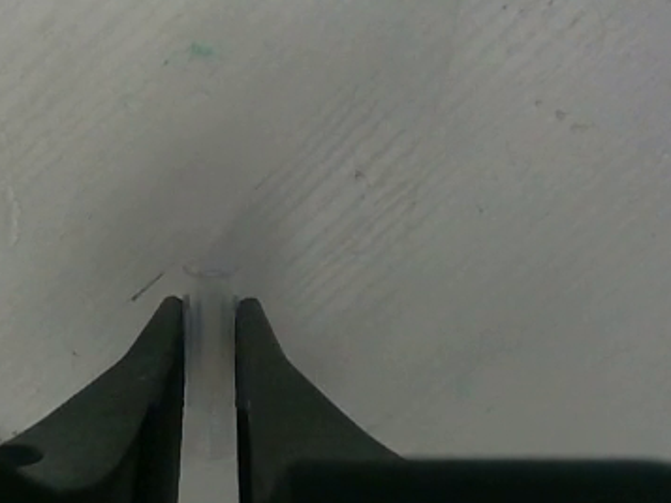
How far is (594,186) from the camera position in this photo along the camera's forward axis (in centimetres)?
16.7

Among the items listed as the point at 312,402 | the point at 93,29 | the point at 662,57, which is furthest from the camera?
the point at 662,57

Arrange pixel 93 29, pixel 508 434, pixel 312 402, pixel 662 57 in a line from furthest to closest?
pixel 508 434, pixel 662 57, pixel 93 29, pixel 312 402

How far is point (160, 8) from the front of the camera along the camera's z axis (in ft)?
0.463

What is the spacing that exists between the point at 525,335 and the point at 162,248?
86 millimetres

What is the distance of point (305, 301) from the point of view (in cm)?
16.5

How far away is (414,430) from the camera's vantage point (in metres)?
0.180

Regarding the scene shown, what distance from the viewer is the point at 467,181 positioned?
16.3 cm

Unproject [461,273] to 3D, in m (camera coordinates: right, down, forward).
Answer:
(0.028, 0.005, 0.169)

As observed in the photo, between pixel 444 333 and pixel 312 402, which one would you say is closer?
pixel 312 402

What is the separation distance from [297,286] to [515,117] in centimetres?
5.9

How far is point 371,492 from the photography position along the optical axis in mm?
34

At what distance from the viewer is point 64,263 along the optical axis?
0.154 m

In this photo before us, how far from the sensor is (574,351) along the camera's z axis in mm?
180

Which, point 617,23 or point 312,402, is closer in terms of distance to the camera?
point 312,402

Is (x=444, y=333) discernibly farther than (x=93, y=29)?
Yes

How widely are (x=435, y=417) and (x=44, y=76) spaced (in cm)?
11.8

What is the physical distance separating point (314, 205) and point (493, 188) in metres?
0.039

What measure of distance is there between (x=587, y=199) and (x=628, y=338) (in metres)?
0.037

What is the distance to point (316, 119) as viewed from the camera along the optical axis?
0.153m

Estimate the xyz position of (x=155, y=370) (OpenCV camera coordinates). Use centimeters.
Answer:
(-2.6, 1.7, 10.4)

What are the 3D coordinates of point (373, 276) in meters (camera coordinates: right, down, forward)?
(0.008, 0.006, 0.166)

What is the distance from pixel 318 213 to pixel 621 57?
0.071 meters
